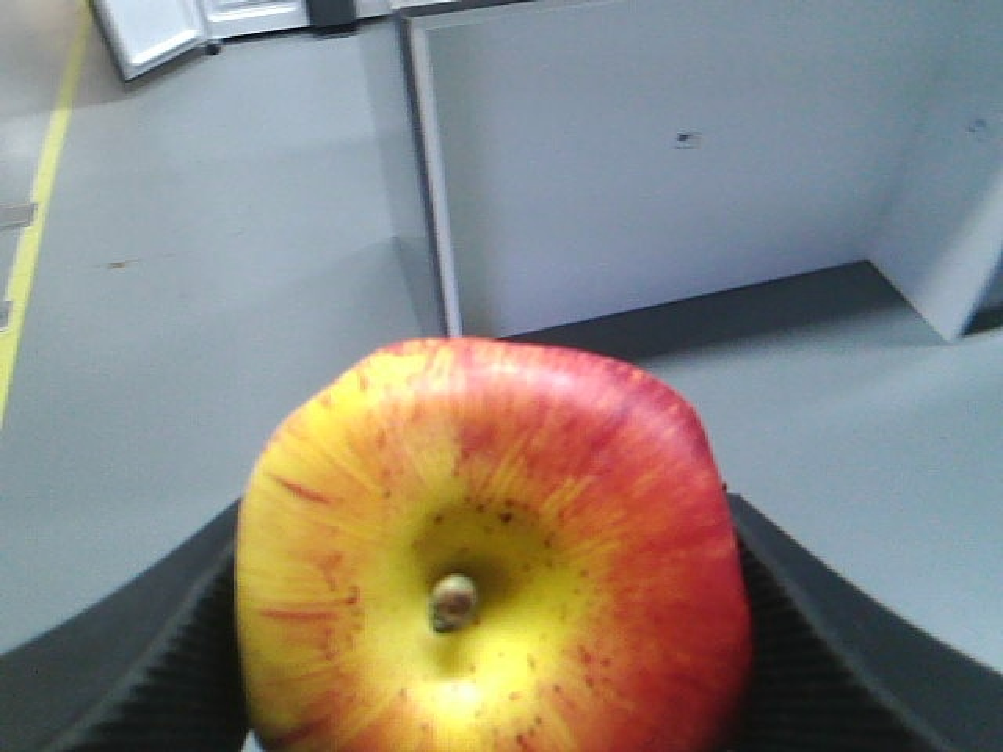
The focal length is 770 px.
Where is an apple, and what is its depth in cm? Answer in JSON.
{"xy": [489, 552], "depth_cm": 9.6}
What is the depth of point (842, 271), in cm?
191.1
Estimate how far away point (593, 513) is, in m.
0.09
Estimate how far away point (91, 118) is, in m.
2.58
